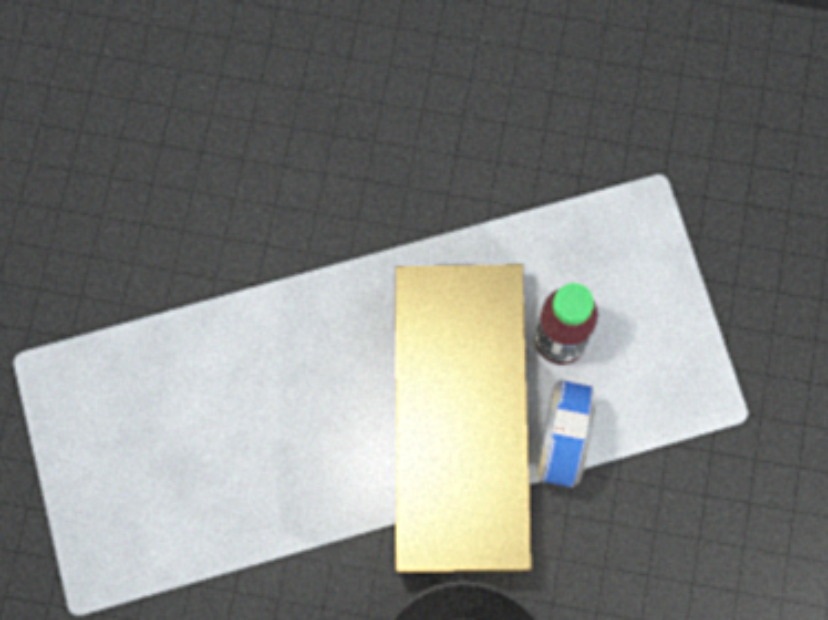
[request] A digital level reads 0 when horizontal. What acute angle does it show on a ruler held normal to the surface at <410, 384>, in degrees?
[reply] 90
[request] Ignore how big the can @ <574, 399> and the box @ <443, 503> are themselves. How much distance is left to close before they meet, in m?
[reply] 0.007
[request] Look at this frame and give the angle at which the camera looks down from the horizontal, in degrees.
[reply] 75
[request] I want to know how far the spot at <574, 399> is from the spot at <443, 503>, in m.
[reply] 0.134
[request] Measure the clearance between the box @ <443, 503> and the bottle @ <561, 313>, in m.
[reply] 0.012
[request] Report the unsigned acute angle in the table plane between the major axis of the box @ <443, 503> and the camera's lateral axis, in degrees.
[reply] 90
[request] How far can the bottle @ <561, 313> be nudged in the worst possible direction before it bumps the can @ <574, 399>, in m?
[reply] 0.023
